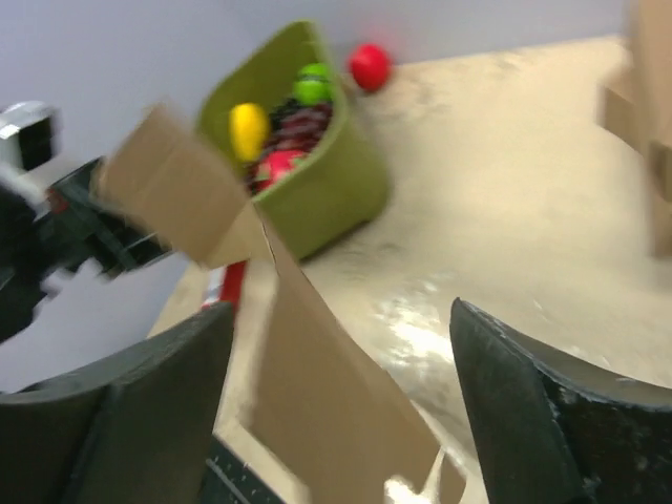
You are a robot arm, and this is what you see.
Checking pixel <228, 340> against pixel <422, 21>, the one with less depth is pixel <228, 340>.
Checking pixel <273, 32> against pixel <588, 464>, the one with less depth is pixel <588, 464>.
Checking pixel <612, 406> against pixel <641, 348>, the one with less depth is pixel <612, 406>.
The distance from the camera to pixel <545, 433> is 79 millimeters.
